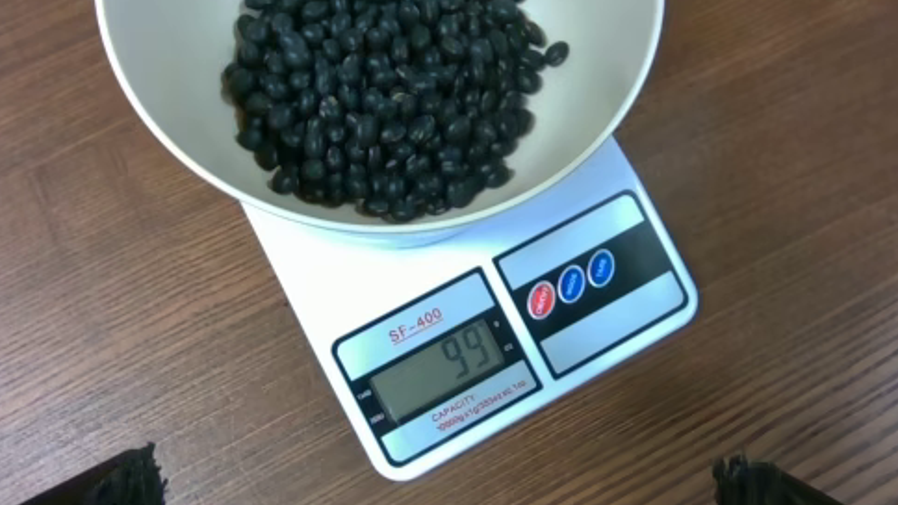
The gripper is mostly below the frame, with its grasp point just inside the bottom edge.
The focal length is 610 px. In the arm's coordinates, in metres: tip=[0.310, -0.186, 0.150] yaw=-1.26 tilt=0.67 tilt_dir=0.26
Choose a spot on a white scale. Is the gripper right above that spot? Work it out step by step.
White scale: pixel (461, 327)
Going straight down, the gripper lands at: (439, 436)
Error right in the picture ≈ 0.007 m
Error up in the picture ≈ 0.043 m
Picture right, in the arm's axes = (cos(yaw), sin(yaw)) = (cos(-1.26), sin(-1.26)) = (0.306, -0.952)
Picture up, in the arm's axes = (-sin(yaw), cos(yaw)) = (0.952, 0.306)
Move = error right × picture right + error up × picture up = 0.007 × (0.306, -0.952) + 0.043 × (0.952, 0.306) = (0.043, 0.006) m
New position = tip + move = (0.310, -0.186) + (0.043, 0.006) = (0.353, -0.180) m
Distance to move = √(0.043² + 0.006²) = 0.043 m
Lined up (within 0.02 m)? 0.043 ≥ 0.02, so no
